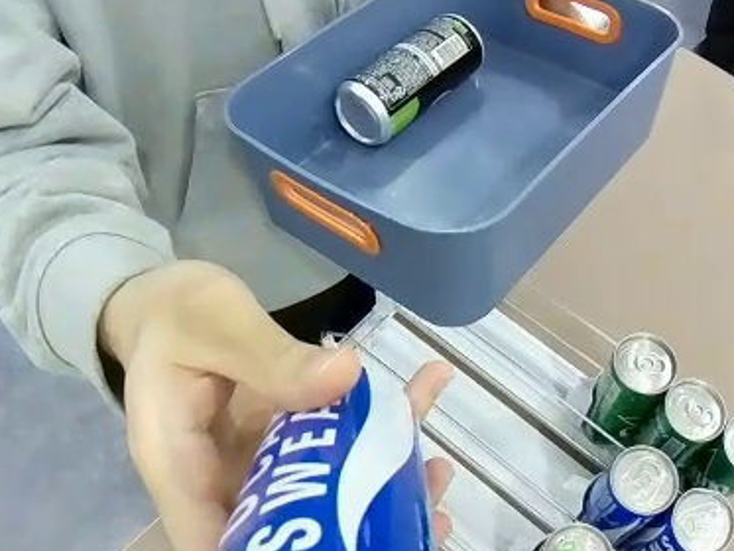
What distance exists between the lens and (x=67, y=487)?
1.50 meters

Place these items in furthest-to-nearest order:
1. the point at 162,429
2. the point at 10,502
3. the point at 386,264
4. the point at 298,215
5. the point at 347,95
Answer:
the point at 10,502 → the point at 347,95 → the point at 298,215 → the point at 386,264 → the point at 162,429

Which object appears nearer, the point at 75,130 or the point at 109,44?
the point at 75,130

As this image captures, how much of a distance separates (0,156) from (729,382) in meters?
0.67

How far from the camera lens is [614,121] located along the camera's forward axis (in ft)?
1.34

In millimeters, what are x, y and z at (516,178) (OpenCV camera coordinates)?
(103, -68, 481)

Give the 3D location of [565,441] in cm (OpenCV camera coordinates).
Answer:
(18.3, 15.0, 62.0)

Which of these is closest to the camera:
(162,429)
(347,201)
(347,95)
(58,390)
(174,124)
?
(162,429)

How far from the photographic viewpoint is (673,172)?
0.80 m

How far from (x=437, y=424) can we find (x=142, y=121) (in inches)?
14.43

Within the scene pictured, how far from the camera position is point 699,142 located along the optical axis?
2.705 feet

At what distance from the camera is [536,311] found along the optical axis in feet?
2.29

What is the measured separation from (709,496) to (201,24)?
49.3cm

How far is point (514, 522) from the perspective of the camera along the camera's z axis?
58.1cm

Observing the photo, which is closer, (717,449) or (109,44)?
(109,44)

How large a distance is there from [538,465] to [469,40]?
1.207ft

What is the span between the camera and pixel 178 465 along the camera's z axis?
0.24m

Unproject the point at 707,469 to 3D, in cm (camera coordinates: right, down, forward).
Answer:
(26.9, 14.7, 49.8)

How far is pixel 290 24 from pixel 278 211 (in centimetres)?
15.0

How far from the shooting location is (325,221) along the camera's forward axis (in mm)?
414

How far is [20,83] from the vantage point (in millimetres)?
392

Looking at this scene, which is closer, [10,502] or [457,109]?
[457,109]

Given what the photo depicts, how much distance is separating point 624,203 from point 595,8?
32.4cm
